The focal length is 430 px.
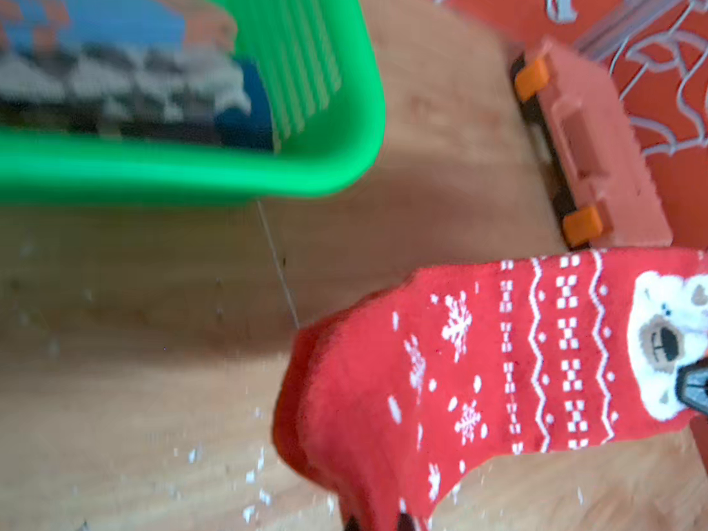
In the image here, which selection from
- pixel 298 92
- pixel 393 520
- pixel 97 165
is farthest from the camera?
pixel 298 92

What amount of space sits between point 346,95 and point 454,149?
0.732 feet

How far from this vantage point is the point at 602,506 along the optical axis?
0.384m

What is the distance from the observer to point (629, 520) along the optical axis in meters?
0.400

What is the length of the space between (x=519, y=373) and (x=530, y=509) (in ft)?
0.715

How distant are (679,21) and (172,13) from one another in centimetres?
68.4

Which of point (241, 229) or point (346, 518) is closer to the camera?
point (346, 518)

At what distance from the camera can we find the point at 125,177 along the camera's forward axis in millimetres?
158

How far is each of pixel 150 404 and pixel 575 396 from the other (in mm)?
204

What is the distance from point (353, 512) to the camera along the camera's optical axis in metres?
0.083

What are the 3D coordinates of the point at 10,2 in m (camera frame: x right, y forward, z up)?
(-0.149, 0.205, 0.107)

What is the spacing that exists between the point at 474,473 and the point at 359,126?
9.70 inches

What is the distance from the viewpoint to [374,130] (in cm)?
23.6

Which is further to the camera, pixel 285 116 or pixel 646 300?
pixel 285 116

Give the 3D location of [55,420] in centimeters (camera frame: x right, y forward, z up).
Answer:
(-13.3, 19.9, -6.6)

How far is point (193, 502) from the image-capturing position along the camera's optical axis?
0.706ft

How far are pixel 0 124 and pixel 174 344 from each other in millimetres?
119

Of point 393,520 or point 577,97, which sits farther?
point 577,97

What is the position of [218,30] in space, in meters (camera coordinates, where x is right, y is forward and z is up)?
(-0.081, 0.277, 0.133)

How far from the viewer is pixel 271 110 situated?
298 millimetres

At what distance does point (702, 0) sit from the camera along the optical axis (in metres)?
0.582

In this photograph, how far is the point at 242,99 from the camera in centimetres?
27.5

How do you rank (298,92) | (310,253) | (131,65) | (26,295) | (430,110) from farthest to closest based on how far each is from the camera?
(430,110)
(310,253)
(298,92)
(131,65)
(26,295)
